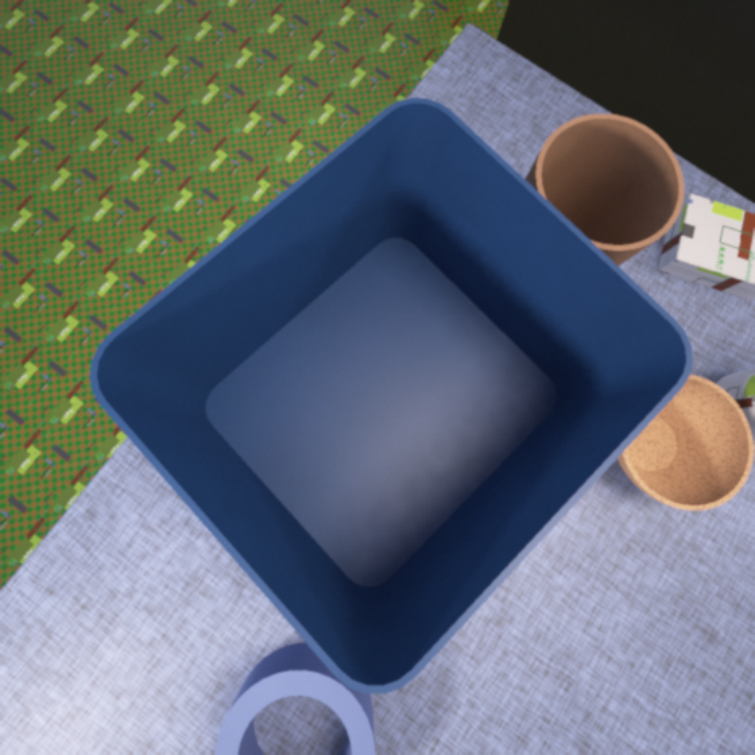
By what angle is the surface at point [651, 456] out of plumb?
90°
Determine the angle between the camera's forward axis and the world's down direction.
10°
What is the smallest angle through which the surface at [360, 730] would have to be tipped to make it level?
0°
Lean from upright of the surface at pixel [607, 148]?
1°
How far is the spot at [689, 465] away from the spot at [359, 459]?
28 cm
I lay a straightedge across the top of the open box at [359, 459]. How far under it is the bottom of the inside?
16 cm
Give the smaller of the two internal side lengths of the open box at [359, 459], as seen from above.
22 cm
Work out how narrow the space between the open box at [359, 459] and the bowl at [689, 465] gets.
3 cm
